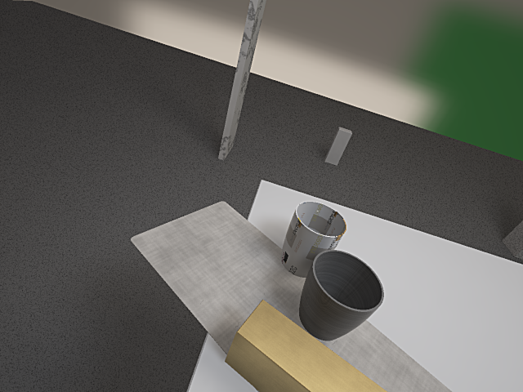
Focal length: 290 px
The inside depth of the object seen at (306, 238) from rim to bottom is 10 centimetres.
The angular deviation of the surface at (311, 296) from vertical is 5 degrees.
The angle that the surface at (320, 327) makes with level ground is 79 degrees.
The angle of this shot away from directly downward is 56 degrees.
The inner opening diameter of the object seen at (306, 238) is 8 centimetres.
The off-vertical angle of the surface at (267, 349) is 90 degrees.
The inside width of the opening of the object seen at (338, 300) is 9 centimetres.
